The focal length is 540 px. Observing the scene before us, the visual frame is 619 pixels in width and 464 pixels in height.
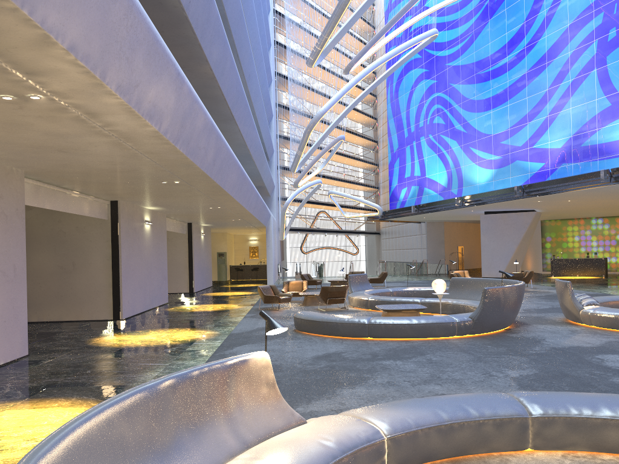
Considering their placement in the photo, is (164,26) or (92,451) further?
(164,26)

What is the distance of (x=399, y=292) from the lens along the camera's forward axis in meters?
19.3

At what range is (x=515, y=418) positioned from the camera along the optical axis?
448cm

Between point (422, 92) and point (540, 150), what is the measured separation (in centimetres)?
1235

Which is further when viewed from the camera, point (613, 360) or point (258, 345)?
point (258, 345)

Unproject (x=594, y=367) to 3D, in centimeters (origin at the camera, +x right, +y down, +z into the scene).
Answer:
(414, 170, 779)

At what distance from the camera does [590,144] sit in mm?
23339

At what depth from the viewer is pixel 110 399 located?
2921 millimetres

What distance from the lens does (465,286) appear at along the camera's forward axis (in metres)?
14.7

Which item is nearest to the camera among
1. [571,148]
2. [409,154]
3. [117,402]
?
[117,402]

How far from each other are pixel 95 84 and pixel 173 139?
2.76m

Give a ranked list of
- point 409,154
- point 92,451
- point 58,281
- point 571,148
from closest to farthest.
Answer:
point 92,451, point 58,281, point 571,148, point 409,154

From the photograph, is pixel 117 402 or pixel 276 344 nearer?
pixel 117 402

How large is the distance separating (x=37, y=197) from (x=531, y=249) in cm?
3586

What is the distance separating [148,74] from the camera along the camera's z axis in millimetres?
6075

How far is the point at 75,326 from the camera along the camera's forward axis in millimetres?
14174

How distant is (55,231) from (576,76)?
22320mm

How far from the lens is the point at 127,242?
16.0m

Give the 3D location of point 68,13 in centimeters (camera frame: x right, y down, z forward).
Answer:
(-187, -183, 414)

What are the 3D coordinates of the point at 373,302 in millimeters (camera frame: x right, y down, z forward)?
(1900, 1538, 15812)

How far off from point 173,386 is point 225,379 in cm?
52

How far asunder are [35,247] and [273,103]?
26547 mm

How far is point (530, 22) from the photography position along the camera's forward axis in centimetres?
2666
